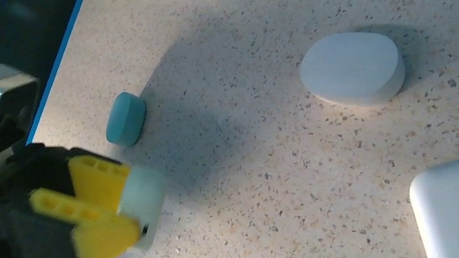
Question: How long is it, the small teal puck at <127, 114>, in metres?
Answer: Around 0.057 metres long.

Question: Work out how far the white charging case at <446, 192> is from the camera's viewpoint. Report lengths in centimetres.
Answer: Approximately 14.8 centimetres.

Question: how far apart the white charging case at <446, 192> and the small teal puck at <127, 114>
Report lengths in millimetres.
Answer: About 290 millimetres.

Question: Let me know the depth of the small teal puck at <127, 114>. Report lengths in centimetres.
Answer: Its depth is about 35.0 centimetres.

